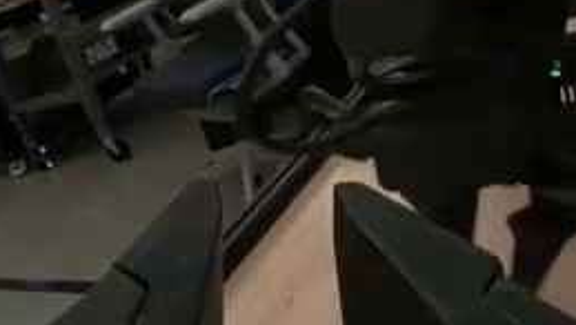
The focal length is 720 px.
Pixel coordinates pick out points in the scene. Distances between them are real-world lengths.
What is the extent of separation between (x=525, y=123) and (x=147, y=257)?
26.3cm

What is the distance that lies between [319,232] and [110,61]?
338.7 cm

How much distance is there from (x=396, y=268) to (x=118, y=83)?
157.67 inches

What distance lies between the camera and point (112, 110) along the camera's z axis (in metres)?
4.123

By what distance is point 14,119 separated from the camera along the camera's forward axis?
3.766m

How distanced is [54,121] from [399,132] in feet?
12.784

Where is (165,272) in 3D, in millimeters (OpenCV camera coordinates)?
(-13, 11, 74)

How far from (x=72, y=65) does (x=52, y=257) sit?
116.2 centimetres

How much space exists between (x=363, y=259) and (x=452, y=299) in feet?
0.066

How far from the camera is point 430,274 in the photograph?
3.10 inches

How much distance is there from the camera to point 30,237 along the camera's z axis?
3086 mm

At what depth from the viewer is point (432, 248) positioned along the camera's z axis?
86mm

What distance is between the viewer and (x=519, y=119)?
30.8 cm

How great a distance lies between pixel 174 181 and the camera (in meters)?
3.191

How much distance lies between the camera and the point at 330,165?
66.3cm

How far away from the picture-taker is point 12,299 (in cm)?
258.6

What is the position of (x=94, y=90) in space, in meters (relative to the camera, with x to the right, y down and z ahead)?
(-0.993, -0.372, 3.620)

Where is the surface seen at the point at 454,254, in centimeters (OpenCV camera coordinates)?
(1.9, 1.0, 8.4)
